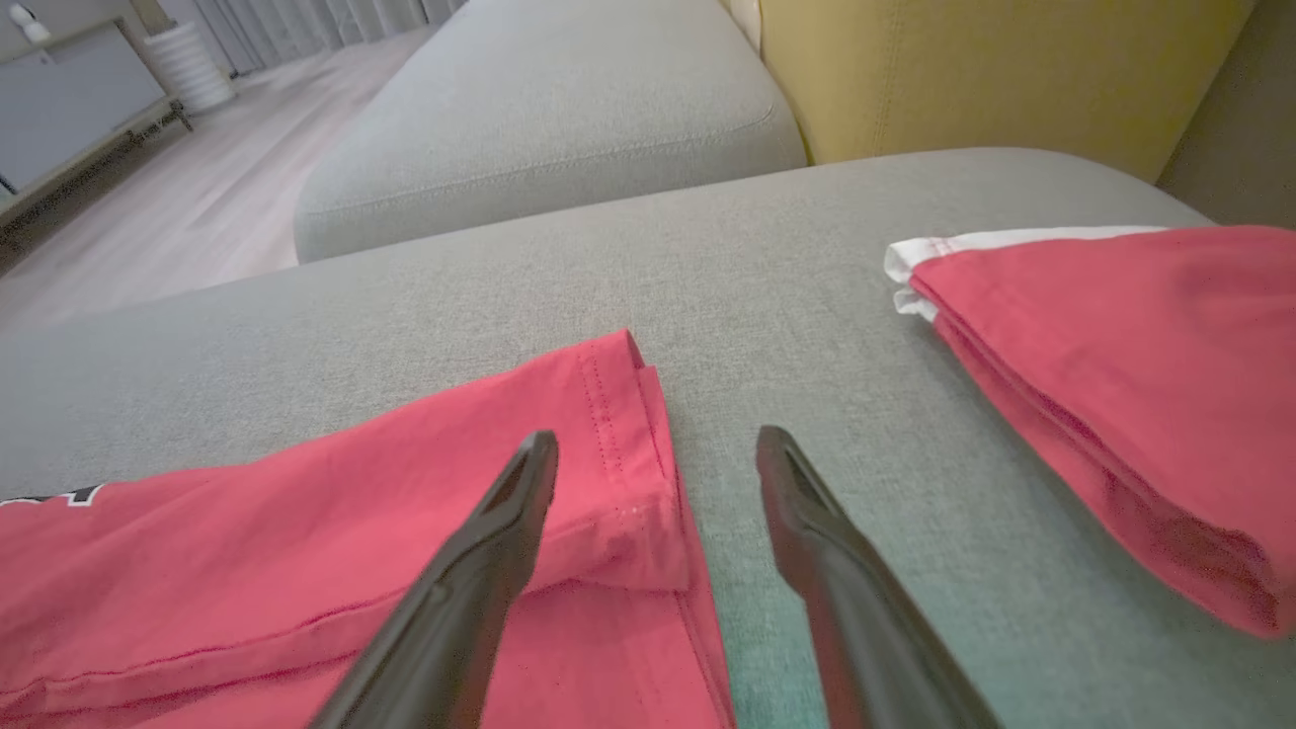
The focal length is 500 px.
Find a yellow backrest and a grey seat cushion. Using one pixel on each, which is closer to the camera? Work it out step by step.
Yellow backrest: at (1073, 77), depth ≈ 36.2 cm
Grey seat cushion: at (569, 102), depth ≈ 50.2 cm
Compare the depths: 36.2 < 50.2
Closer to the camera: yellow backrest
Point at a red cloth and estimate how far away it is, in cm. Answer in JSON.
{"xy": [199, 595], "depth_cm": 14.7}
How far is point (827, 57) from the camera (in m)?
0.437
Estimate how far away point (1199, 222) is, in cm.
25.0
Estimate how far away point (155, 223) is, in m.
1.540
